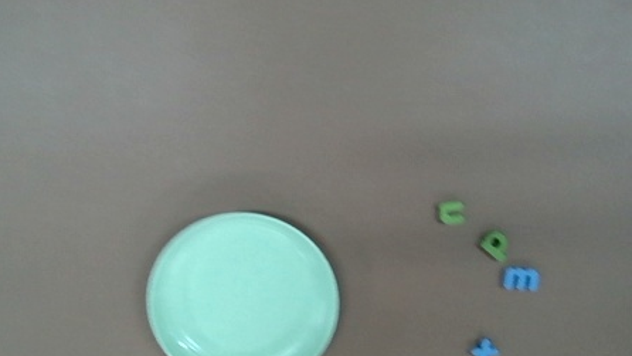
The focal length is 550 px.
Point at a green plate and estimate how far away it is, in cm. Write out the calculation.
Location: (243, 291)
Edges: (148, 302), (339, 302)
Span in pixels = 339 - 148 = 191 px
True span: about 20.2 cm
Distance from the camera = focal length * true span / span in pixels = 550 * 20.2 / 191 = 58.2 cm
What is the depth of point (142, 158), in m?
0.568
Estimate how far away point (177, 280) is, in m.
0.593
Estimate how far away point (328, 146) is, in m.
0.571
